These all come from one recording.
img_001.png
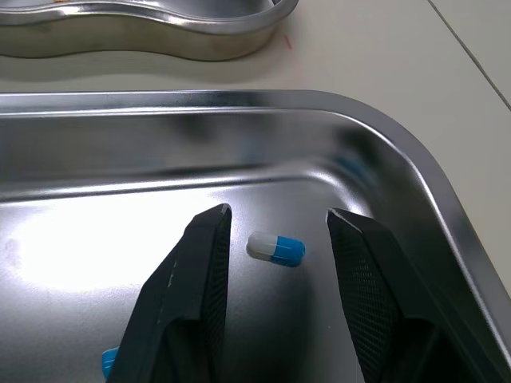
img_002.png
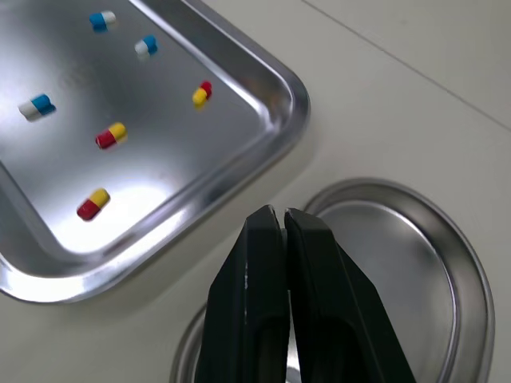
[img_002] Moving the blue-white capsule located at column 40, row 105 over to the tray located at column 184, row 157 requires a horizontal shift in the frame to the right.
